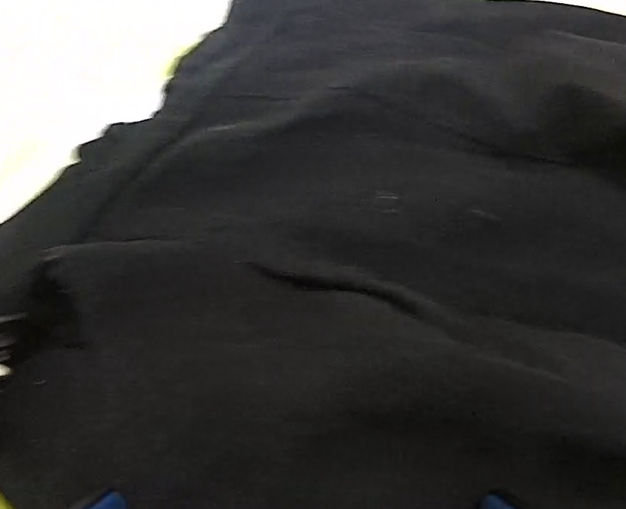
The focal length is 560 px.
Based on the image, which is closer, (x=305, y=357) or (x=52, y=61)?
(x=305, y=357)

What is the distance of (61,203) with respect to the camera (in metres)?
0.234

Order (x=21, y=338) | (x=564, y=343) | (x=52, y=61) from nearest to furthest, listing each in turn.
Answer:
1. (x=564, y=343)
2. (x=21, y=338)
3. (x=52, y=61)

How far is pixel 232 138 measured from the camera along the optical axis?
0.806 ft

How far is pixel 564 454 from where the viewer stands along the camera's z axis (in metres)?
0.124

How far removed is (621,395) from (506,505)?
5.5 centimetres

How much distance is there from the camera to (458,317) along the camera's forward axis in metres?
0.172

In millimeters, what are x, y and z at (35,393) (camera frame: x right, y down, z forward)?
(-94, 44, 170)

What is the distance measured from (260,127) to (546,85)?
129 millimetres

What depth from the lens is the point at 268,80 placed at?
11.08 inches

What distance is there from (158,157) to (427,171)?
119mm

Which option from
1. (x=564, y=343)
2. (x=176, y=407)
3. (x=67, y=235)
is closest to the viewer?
(x=176, y=407)

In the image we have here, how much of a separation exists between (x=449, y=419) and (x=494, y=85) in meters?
0.165

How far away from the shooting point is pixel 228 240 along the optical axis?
0.666 feet

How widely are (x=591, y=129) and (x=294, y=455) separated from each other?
0.174 m

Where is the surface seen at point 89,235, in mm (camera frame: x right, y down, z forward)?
(-90, -10, 219)

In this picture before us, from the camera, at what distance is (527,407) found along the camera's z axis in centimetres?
13.1

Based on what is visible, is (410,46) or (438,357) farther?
(410,46)

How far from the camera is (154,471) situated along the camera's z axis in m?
0.131

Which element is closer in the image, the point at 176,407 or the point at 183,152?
the point at 176,407

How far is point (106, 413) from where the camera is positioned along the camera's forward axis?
0.472 feet

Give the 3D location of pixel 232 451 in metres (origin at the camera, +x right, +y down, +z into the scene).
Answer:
(-0.020, 0.049, 0.135)

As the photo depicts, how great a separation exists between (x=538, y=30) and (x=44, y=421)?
0.309 m
